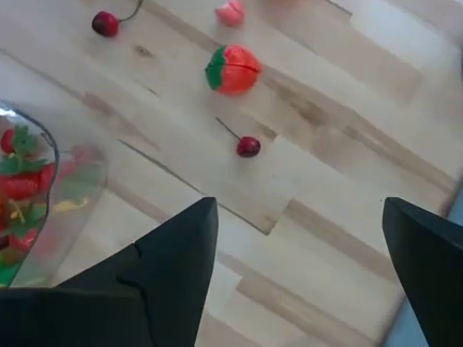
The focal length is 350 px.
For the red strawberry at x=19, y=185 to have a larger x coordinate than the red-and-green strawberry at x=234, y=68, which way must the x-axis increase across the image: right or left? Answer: Left.
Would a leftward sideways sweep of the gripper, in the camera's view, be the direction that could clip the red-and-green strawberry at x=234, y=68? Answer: Yes.
